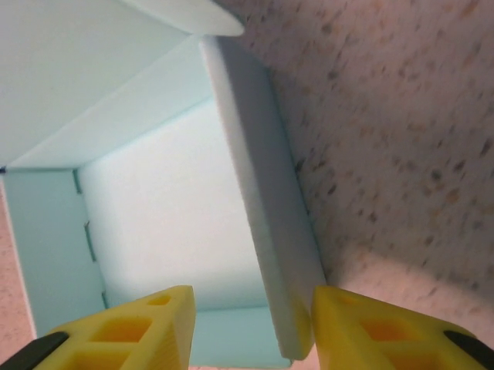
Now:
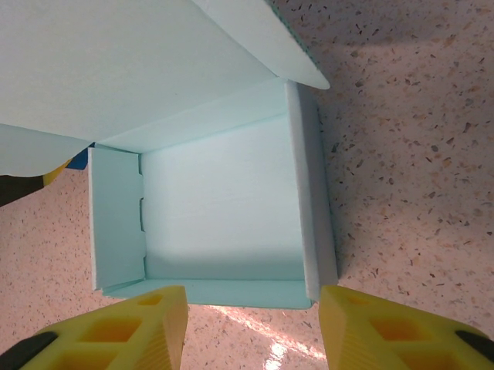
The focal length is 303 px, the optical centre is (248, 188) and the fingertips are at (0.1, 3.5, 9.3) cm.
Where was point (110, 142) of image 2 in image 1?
[25, 162]
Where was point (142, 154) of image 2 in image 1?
[77, 169]
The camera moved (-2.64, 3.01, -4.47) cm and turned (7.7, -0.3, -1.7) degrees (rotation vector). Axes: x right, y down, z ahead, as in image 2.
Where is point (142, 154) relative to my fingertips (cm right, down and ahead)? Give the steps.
Same point in image 1: (77, 169)
Lens distortion: small
Without the rotation = (77, 169) rotated by (-7.7, 0.3, 1.7) degrees = (79, 205)
Shift in x = 79 − 142 = -63 px
Pixels from centre = 79 − 248 = -169 px
Depth = (focal length × move right − pixels from centre × move ahead) / shift = (303 × (-2.64) − (-169) × (-4.47)) / (-63) = (-799.92 − 755.43) / (-63) = -1555.35 / (-63) = 24.7 cm
Right of the camera = (x − centre x) × depth / focal length = (142 − 248) × 24.7 / 303 = -8.6 cm
Down from the camera = (y − centre y) × depth / focal length = (154 − 188) × 24.7 / 303 = -2.8 cm
Offset = (right, down, depth) − fingertips = (-8.6, -2.8, 24.7) − (0.1, 3.5, 9.3) = (-8.7, -6.3, 15.4) cm
Between the fingers? no
